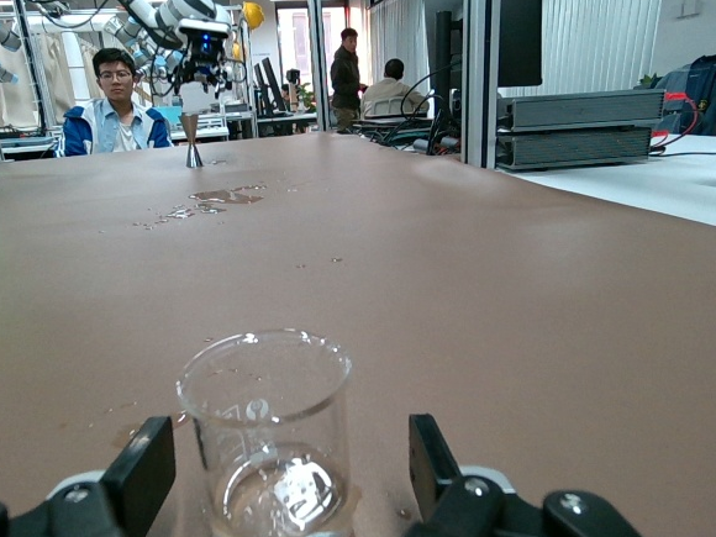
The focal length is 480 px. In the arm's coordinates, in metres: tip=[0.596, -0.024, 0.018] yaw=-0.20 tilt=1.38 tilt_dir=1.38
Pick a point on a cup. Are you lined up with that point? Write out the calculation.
Cup: at (262, 393)
Where the gripper would land if it went straight down: (292, 426)
Error right in the picture ~ -0.008 m
Error up in the picture ~ -0.013 m, ignoring height (the point only appears above the landing spot because of the viewpoint)
Picture right, in the arm's axes = (cos(yaw), sin(yaw)) = (cos(-0.20), sin(-0.20)) = (0.980, -0.199)
Picture up, in the arm's axes = (-sin(yaw), cos(yaw)) = (0.199, 0.980)
Move = error right * picture right + error up * picture up = -0.008 * (0.980, -0.199) + (-0.013) * (0.199, 0.980) = (-0.010, -0.011) m
Target = tip + move = (0.596, -0.024) + (-0.010, -0.011) = (0.586, -0.035) m
Distance to move = sqrt((-0.010)**2 + (-0.011)**2) = 0.015 m
Lined up (within 0.02 m)? 0.015 < 0.02, so yes
